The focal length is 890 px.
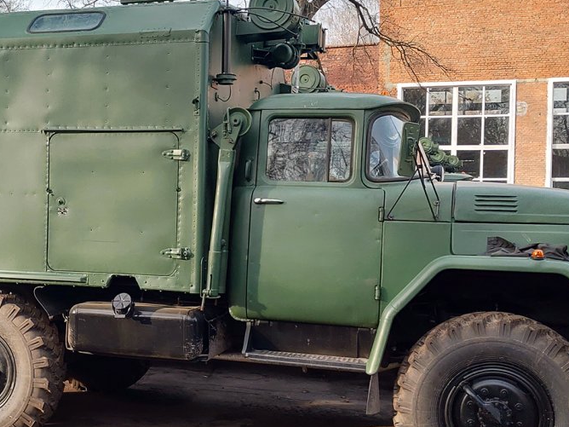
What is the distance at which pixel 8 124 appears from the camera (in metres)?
6.70

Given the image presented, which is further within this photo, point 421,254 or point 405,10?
point 405,10

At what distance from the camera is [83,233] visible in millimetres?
6587

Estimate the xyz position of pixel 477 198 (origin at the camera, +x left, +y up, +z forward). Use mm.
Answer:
(-1306, 103, 6269)

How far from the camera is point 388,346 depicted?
6489mm

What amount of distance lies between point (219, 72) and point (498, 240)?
2.35 meters

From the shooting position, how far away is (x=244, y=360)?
21.2 feet

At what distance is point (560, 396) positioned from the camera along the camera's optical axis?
5.73 m

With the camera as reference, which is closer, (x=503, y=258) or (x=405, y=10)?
(x=503, y=258)

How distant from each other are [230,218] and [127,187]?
31.4 inches

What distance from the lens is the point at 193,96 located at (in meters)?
6.34

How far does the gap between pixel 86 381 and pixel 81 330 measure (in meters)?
2.09

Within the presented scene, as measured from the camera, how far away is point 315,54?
841cm

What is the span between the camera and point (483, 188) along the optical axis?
633 cm

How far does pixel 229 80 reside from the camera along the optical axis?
674cm

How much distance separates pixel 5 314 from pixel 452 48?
88.3 feet

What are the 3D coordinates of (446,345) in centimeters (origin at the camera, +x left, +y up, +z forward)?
(-104, -86, 591)

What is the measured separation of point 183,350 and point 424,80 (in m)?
26.5

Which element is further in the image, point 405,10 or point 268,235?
point 405,10

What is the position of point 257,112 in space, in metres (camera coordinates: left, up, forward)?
(0.20, 0.75, 6.62)

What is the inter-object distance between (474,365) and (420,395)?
39 centimetres
